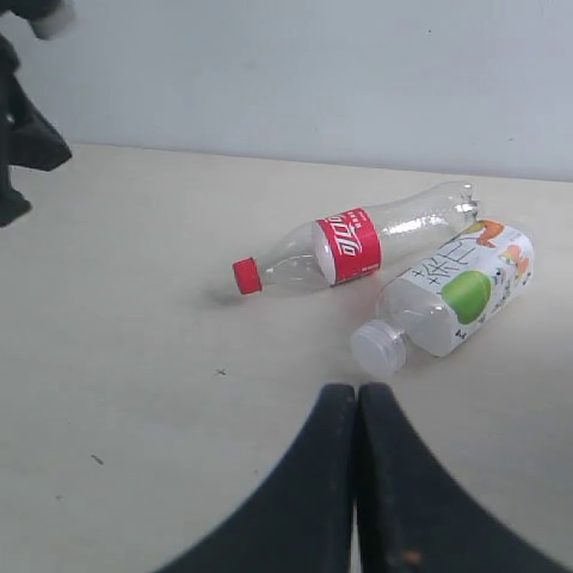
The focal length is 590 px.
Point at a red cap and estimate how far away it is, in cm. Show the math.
Position in the image: (247, 273)
Edge pixels: (242, 261), (251, 292)
Apparent size = √((251 - 242)² + (292 - 261)²) = 32 px
True size ≈ 2.9 cm
Distance = focal length · true size / apparent size = 590 · 2.9 / 32 = 53.5 cm
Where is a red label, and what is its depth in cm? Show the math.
Position in the image: (350, 232)
Edge pixels: (343, 212), (362, 275)
Apparent size = √((362 - 343)² + (275 - 212)²) = 66 px
True size ≈ 6.3 cm
Distance = focal length · true size / apparent size = 590 · 6.3 / 66 = 56.3 cm
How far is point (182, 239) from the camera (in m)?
0.67
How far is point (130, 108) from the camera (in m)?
0.87
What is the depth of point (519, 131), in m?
0.71
